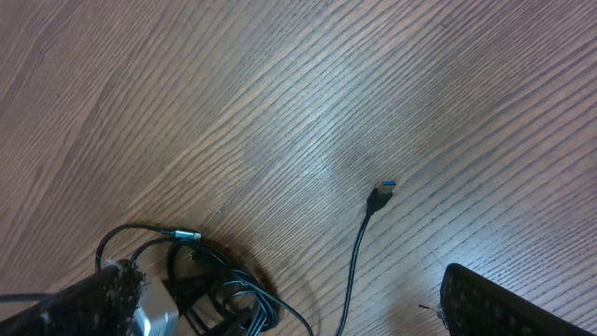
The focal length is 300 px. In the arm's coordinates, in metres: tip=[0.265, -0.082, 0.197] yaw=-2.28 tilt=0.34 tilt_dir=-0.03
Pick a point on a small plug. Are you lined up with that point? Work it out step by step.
Small plug: at (382, 192)
Going straight down, the gripper lands at: (342, 167)
Offset right in the picture ≈ 0.039 m
Offset up in the picture ≈ -0.022 m
Picture right, in the arm's axes = (cos(yaw), sin(yaw)) = (cos(-2.28), sin(-2.28)) = (-0.651, -0.759)
Picture up, in the arm's axes = (-sin(yaw), cos(yaw)) = (0.759, -0.651)
Move = offset right × picture right + offset up × picture up = 0.039 × (-0.651, -0.759) + (-0.022) × (0.759, -0.651) = (-0.042, -0.015) m
Target = tip + move = (0.265, -0.082) + (-0.042, -0.015) = (0.223, -0.097) m
Distance to move = √((-0.042)² + (-0.015)²) = 0.045 m
Lined up (within 0.02 m)? 0.045 ≥ 0.02, so no
